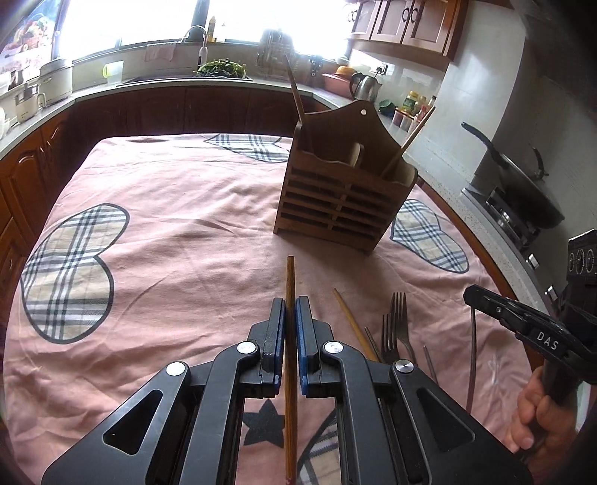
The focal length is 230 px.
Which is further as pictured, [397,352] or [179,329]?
[397,352]

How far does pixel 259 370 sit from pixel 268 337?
1.6cm

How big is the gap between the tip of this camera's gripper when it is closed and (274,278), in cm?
11.5

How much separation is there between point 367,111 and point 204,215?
243mm

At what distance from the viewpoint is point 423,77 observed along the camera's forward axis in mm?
911

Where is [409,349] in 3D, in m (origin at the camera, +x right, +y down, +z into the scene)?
(0.135, 0.116, 0.210)

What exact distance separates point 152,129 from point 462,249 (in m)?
1.435

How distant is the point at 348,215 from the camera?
269 mm

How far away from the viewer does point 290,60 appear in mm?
1204

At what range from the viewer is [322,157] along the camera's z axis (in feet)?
0.893

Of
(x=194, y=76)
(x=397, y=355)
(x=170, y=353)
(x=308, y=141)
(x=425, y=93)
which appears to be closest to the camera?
(x=170, y=353)

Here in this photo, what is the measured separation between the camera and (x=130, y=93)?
0.797m

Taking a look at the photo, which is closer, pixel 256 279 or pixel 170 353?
pixel 170 353

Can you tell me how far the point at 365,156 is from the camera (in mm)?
267

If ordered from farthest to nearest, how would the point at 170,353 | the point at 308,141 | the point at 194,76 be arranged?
the point at 194,76
the point at 308,141
the point at 170,353

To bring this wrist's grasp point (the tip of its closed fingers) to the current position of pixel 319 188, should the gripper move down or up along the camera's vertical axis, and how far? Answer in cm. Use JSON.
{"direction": "up", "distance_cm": 9.7}

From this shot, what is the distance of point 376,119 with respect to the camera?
23.9 cm

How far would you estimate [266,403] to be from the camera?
0.500 feet

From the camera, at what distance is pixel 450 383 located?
18.5cm

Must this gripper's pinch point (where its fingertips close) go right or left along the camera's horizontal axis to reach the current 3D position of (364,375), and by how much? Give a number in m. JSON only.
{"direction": "right", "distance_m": 0.025}

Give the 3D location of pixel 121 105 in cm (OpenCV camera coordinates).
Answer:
(-89.2, -74.8, 81.9)

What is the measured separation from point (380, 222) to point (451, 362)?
206 mm

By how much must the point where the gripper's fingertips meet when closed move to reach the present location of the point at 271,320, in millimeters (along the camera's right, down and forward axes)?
(-7, -1, -30)

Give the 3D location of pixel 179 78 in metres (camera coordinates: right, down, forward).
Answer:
(-0.572, -0.884, 0.887)

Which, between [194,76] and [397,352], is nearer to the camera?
[397,352]

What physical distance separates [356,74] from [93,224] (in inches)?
61.58

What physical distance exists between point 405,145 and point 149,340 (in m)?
0.355
